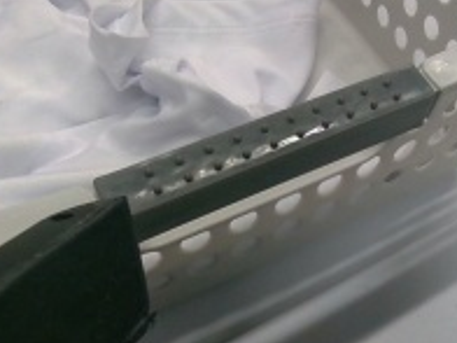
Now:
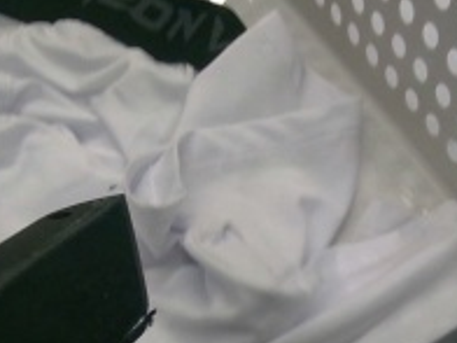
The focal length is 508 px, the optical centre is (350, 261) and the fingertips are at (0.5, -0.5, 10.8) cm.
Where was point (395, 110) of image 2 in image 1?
[352, 12]
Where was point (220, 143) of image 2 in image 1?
[184, 14]
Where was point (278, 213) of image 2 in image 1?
[237, 79]
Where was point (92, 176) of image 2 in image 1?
[63, 29]
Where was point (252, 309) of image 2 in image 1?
[197, 110]
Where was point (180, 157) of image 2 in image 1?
[144, 12]
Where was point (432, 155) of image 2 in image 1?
[381, 47]
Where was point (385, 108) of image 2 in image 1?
[344, 11]
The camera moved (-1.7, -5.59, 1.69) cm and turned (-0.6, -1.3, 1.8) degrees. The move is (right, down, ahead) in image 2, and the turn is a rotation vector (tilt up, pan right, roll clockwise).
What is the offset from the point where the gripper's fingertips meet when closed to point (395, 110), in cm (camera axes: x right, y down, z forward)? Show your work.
Match in image 1: (352, 12)
Lens distortion: small
Corrected for the turn = (352, 12) rotated by (0.6, 1.3, -1.8) degrees = (356, 5)
Parallax in y = 5 - 110 = -105 px
Pixels from centre = 5 - 261 = -256 px
Depth = (focal length * move down - pixels from centre * move ahead) / parallax = (508 * (-5.59) - (-256) * 1.69) / (-105) = (-2839.72 - (-432.64)) / (-105) = -2407.08 / (-105) = 22.9 cm
Right of the camera = (x - centre x) * depth / focal length = (395 - 350) * 22.9 / 508 = 2.0 cm
Down from the camera = (y - centre y) * depth / focal length = (110 - 261) * 22.9 / 508 = -6.8 cm
Offset = (right, down, depth) - fingertips = (2.0, -6.8, 22.9) - (0.5, -0.5, 10.8) = (1.5, -6.3, 12.1) cm
Would closing now pinch that exact spot? no
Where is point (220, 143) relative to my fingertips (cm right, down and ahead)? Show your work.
Match in image 1: (184, 14)
Lens distortion: small
Corrected for the turn = (184, 14) rotated by (0.6, 1.3, -1.8) degrees = (188, 14)
Parallax in y = 14 - 143 = -129 px
Pixels from centre = 14 - 261 = -247 px
Depth = (focal length * move down - pixels from centre * move ahead) / parallax = (508 * (-5.59) - (-247) * 1.69) / (-129) = (-2839.72 - (-417.43)) / (-129) = -2422.29 / (-129) = 18.8 cm
Right of the camera = (x - centre x) * depth / focal length = (220 - 350) * 18.8 / 508 = -4.8 cm
Down from the camera = (y - centre y) * depth / focal length = (143 - 261) * 18.8 / 508 = -4.4 cm
Offset = (right, down, depth) - fingertips = (-4.8, -4.4, 18.8) - (0.5, -0.5, 10.8) = (-5.3, -3.9, 8.0) cm
Would closing now pinch that exact spot? no
